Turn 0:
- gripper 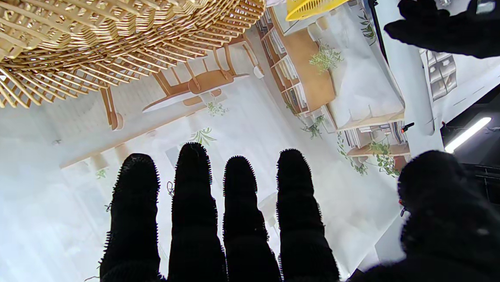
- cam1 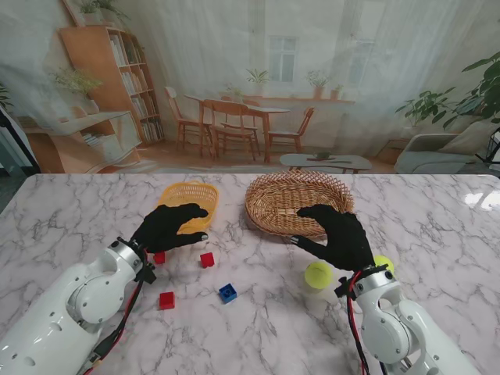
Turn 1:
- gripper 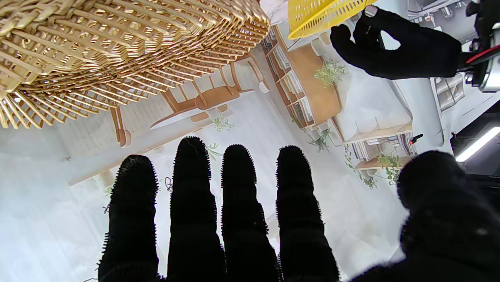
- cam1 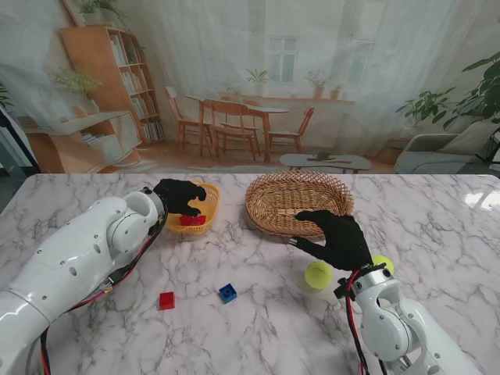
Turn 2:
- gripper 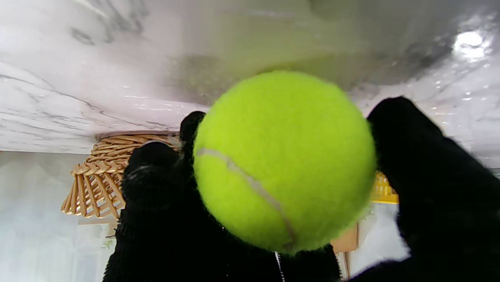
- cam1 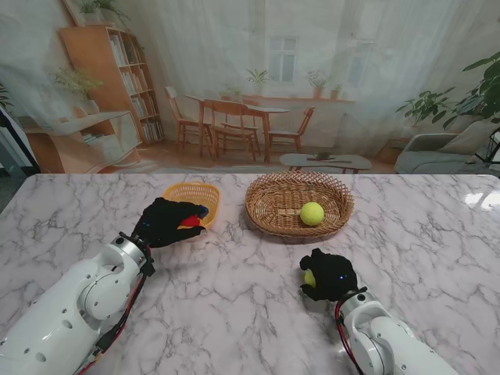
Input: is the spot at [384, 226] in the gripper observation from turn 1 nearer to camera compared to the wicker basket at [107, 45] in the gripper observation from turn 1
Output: nope
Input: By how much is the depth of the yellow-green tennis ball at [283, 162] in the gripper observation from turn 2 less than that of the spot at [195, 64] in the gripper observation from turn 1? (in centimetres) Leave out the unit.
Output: 32.2
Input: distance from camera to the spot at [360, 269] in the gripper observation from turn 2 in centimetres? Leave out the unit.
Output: 104.0
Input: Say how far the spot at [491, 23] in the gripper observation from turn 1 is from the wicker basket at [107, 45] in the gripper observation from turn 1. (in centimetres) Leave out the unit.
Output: 41.4
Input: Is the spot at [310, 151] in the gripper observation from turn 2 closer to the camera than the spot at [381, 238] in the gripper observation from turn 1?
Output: yep
